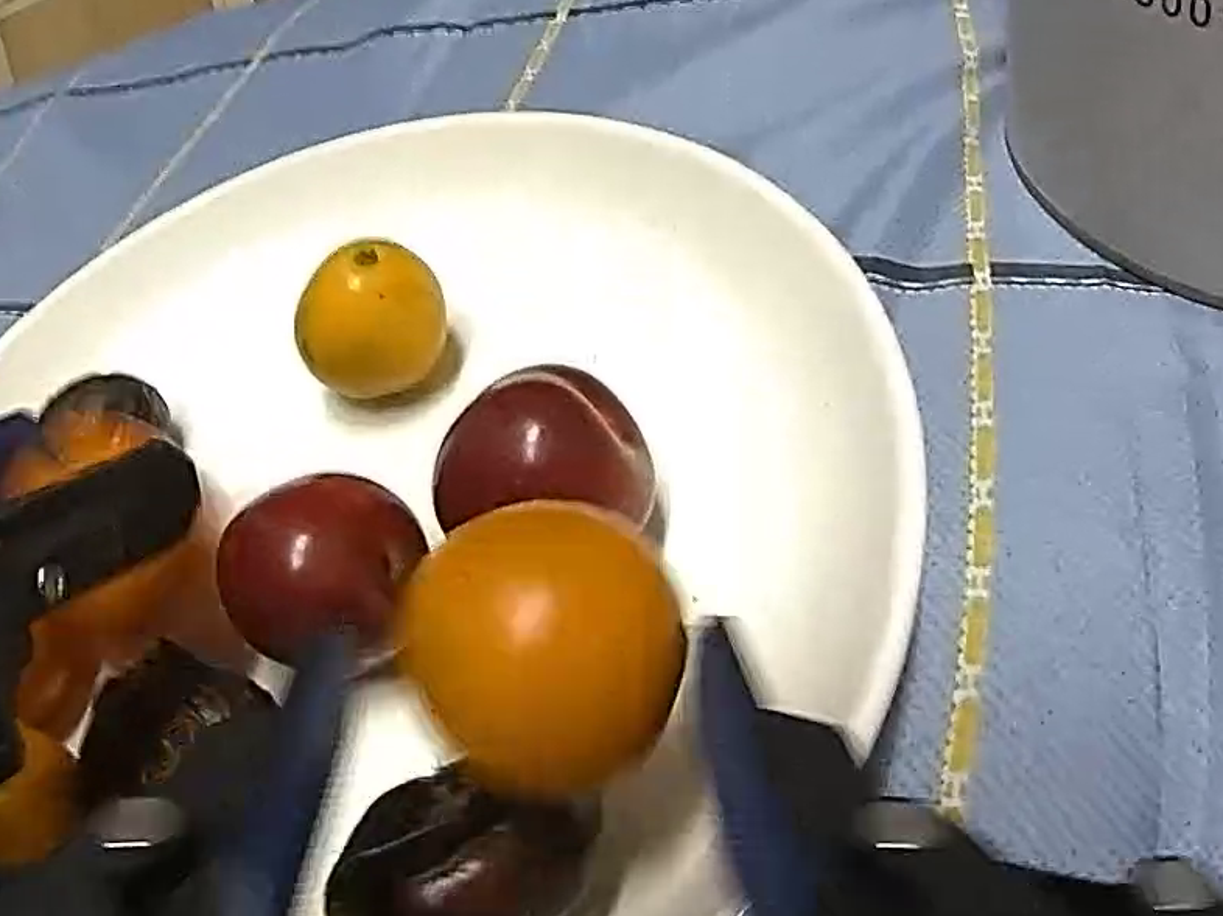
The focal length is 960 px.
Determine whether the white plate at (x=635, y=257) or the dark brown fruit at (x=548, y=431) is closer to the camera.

the dark brown fruit

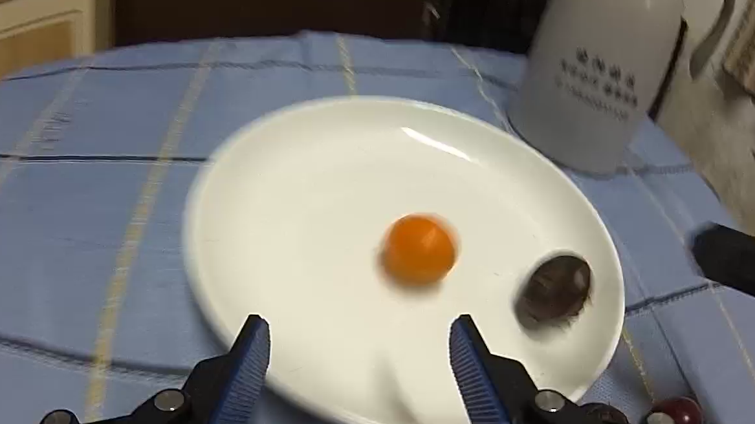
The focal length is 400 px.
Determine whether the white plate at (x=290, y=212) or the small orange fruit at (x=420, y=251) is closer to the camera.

the small orange fruit

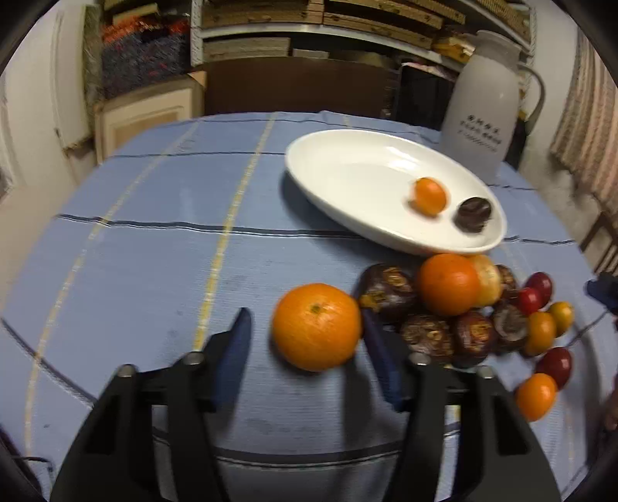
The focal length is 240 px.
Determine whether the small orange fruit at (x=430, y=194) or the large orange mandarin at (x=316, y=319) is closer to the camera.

the large orange mandarin

